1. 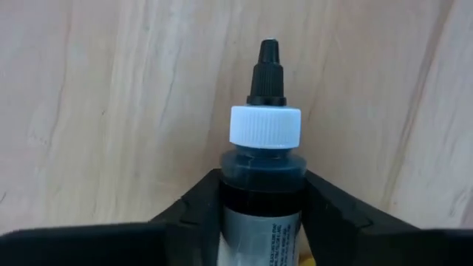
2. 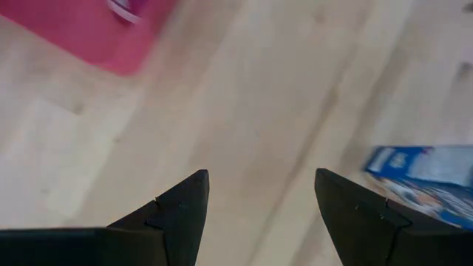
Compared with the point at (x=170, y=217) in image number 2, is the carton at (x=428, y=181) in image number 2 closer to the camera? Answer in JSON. {"estimate": false}
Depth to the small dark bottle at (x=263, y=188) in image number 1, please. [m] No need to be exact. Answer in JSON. {"estimate_m": 0.08}
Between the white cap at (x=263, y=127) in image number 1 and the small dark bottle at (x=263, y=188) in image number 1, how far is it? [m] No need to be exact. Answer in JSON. {"estimate_m": 0.02}
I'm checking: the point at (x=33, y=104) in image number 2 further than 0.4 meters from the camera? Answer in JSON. {"estimate": false}
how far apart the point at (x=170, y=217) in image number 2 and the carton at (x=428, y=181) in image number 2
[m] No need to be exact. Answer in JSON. {"estimate_m": 0.23}
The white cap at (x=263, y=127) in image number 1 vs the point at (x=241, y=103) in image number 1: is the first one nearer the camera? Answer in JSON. {"estimate": true}
